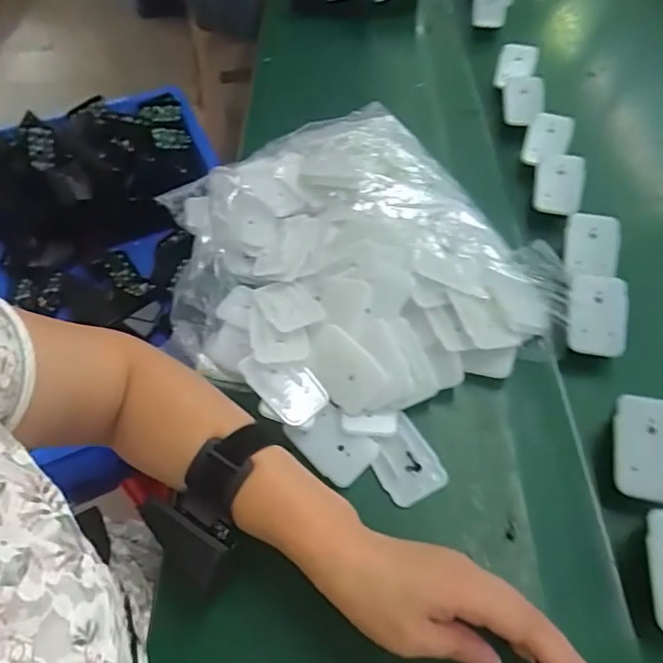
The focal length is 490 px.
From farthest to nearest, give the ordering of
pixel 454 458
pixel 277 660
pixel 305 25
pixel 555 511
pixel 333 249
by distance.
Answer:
pixel 305 25 → pixel 333 249 → pixel 454 458 → pixel 555 511 → pixel 277 660

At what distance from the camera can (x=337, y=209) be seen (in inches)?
17.84

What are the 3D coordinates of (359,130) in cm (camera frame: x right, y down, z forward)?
(2.8, -20.2, 49.6)

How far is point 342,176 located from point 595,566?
1.196 ft

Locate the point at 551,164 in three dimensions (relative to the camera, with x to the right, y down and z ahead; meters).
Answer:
(0.221, -0.168, 0.495)

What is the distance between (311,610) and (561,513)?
0.18m

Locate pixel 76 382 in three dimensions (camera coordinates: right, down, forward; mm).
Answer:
(-163, 32, 316)

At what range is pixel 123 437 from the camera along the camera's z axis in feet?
1.06

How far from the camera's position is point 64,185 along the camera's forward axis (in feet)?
2.37

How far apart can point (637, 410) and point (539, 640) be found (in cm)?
17.4

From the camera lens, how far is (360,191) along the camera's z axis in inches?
17.57

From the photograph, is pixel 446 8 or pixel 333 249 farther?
pixel 446 8

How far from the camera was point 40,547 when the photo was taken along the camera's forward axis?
0.611 ft

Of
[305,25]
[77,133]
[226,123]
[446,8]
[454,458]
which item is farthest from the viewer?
[226,123]

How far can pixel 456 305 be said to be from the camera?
1.368 ft

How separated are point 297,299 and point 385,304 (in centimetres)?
7.6

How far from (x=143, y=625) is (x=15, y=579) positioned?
17.7 centimetres

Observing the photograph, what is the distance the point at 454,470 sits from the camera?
0.36 m

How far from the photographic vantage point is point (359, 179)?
452 mm

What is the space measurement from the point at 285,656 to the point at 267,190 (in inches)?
14.61

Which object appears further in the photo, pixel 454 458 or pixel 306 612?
pixel 454 458

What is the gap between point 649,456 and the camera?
1.099ft

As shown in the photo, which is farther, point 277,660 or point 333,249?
point 333,249
